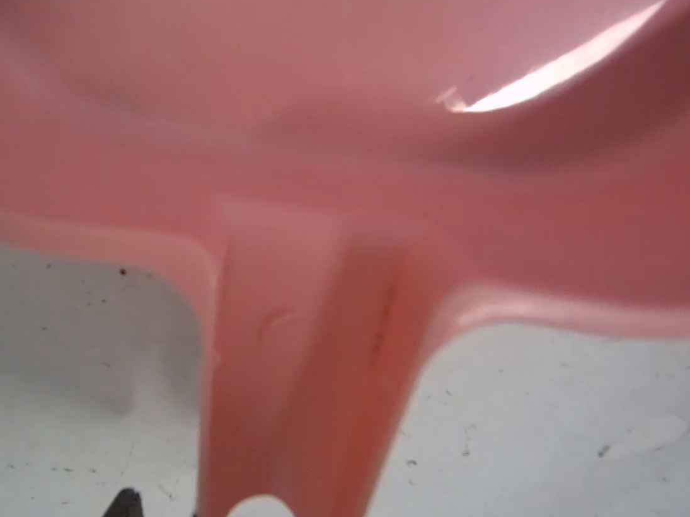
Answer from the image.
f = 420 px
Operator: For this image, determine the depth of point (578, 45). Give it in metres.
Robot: approx. 0.076 metres
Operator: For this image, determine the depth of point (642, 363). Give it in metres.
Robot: approx. 0.109 metres
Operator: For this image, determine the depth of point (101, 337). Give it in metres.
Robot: approx. 0.088 metres
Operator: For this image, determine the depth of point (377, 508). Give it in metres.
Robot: approx. 0.127 metres
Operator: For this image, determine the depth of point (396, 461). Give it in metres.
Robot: approx. 0.118 metres
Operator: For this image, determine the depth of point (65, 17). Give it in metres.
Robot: approx. 0.059 metres
